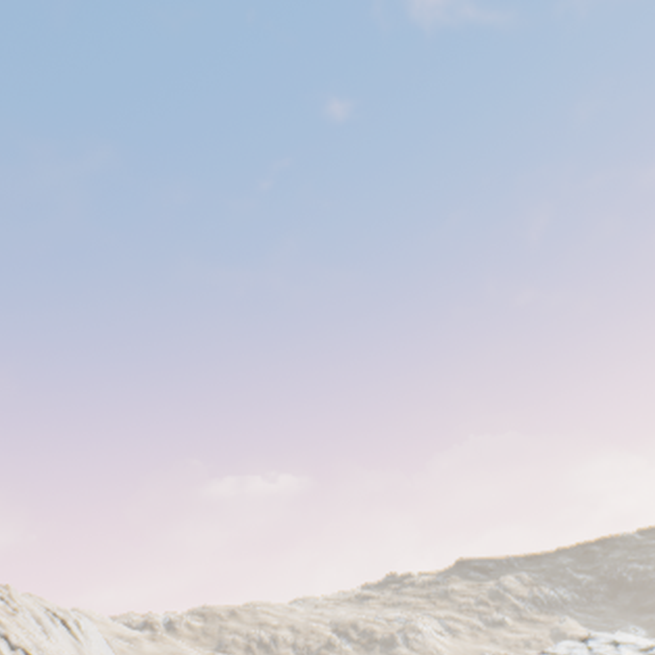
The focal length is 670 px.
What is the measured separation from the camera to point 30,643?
4454cm

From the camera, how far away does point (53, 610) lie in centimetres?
7715

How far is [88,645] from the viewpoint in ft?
243

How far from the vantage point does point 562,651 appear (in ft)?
87.8
